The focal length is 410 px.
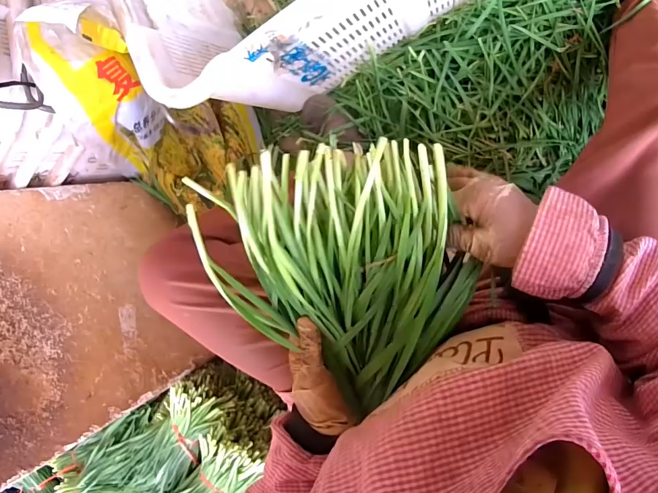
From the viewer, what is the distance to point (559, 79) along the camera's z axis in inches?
21.02

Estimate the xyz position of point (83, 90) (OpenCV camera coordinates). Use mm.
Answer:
(-325, -199, 444)

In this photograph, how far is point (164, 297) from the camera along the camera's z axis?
433 millimetres

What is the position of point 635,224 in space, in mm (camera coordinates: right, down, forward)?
(307, -18, 332)

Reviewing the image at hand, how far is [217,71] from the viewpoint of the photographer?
0.438 m

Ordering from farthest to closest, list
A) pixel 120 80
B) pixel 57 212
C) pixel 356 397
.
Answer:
1. pixel 57 212
2. pixel 120 80
3. pixel 356 397

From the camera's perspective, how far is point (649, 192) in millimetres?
316

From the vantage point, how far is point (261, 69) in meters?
0.496

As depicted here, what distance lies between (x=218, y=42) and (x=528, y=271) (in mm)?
676

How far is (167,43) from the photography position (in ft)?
1.783

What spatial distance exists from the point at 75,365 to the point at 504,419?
1.612ft

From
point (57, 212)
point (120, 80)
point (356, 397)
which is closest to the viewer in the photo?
point (356, 397)

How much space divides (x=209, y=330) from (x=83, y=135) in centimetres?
33.1

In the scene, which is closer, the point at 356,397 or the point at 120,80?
the point at 356,397

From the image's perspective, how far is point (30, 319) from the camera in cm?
42.6

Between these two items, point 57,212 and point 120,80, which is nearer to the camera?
point 120,80

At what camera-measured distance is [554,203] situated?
27.4 cm

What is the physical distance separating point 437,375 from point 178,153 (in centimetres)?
62.7

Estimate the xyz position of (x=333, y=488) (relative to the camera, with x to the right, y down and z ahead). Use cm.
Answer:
(0.2, 14.2, 21.1)

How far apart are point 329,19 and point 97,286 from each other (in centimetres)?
50.5

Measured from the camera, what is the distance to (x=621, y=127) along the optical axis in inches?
13.36

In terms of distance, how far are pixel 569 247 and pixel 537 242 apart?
0.081ft
